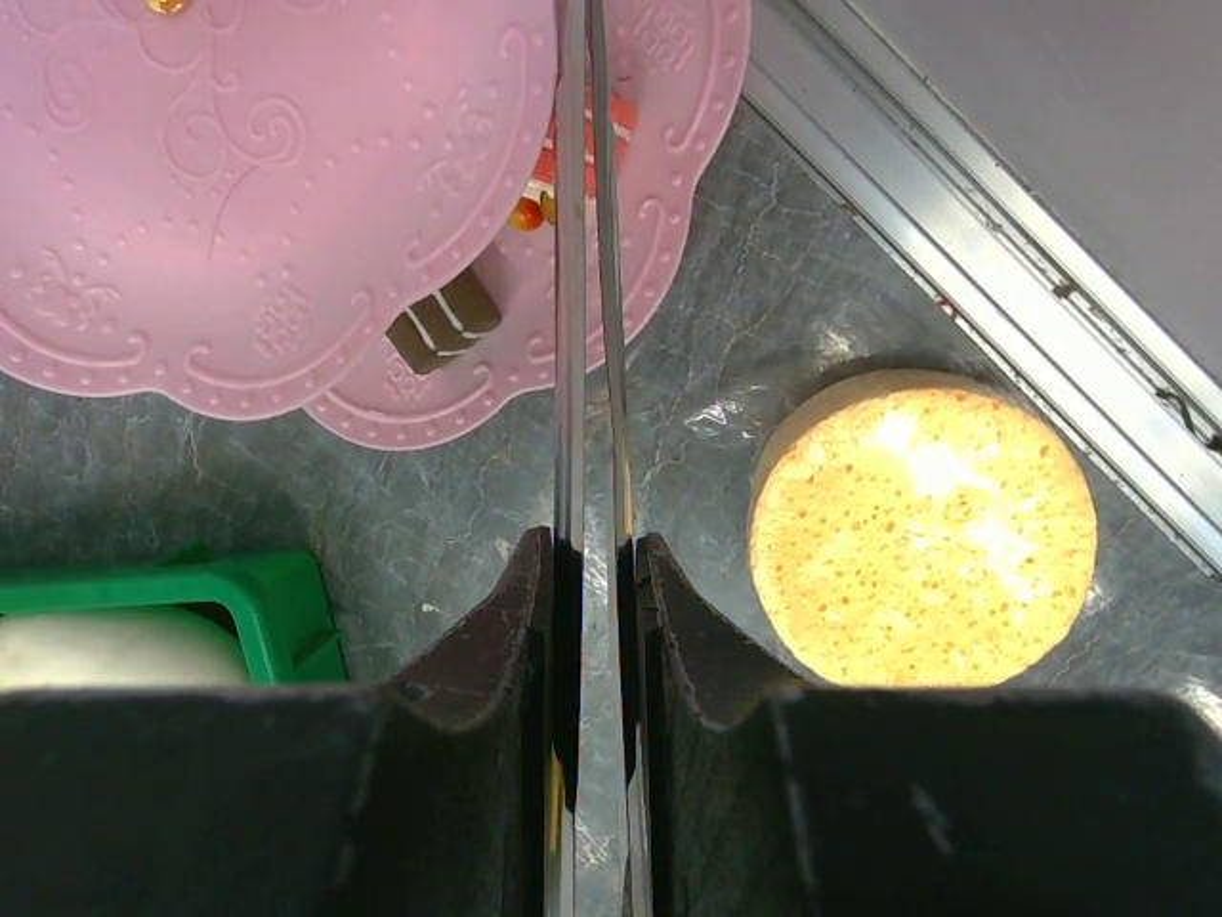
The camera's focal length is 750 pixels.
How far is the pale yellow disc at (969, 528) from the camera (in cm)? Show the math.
Real size ≈ 10.4 cm
Edges: (751, 528), (1096, 528)
Size in the image = 1096 − 751 = 345 px
Depth = focal length × real size / size in the image = 750 × 10.4 / 345 = 22.6 cm
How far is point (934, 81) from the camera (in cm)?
24.4
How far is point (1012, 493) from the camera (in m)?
0.227
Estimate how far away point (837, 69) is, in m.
0.247
